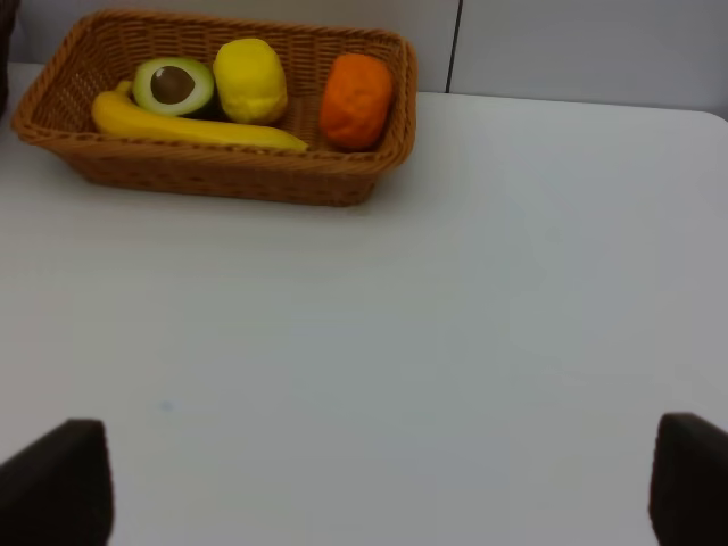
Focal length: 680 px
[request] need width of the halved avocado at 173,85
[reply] 0.068 meters
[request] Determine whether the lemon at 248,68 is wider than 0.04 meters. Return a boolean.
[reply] True
